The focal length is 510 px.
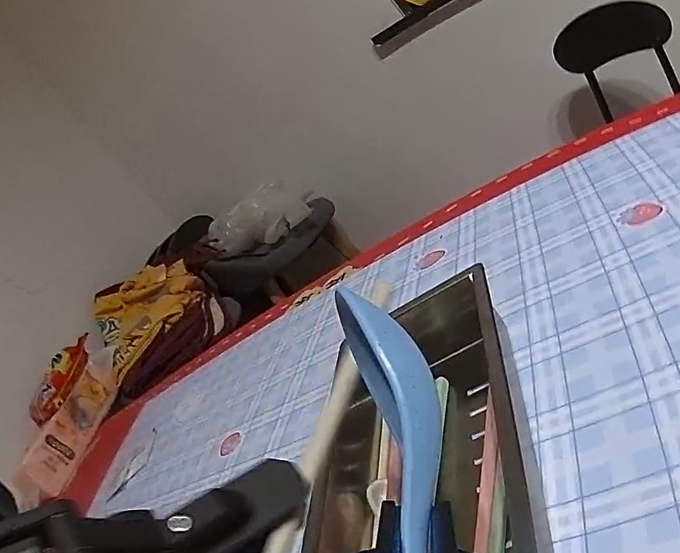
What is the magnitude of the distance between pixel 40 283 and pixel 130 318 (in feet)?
0.79

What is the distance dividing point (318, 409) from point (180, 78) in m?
1.15

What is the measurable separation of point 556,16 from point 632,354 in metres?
1.03

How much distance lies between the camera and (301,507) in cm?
13.7

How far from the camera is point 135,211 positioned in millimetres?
1347

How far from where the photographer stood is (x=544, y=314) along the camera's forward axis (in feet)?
0.87

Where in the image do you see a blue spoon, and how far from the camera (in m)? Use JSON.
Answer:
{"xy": [408, 405], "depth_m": 0.119}

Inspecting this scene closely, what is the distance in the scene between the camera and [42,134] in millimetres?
1191

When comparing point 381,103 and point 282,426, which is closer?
point 282,426

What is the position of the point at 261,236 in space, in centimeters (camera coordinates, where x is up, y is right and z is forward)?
(9.0, -17.2, 110.9)

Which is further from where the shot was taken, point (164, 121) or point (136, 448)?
point (164, 121)

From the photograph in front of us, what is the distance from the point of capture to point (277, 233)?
1.10 metres

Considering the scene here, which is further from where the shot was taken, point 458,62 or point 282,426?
point 458,62

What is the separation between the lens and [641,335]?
20.3 cm

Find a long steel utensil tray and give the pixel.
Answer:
(520, 429)

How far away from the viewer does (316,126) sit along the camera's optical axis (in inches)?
48.11

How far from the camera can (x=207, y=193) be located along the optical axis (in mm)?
1370

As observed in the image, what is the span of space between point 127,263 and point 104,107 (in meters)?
0.47

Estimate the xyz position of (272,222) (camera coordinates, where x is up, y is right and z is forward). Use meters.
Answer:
(0.119, -0.148, 1.102)

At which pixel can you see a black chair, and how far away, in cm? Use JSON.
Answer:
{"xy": [615, 36], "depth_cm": 78.3}
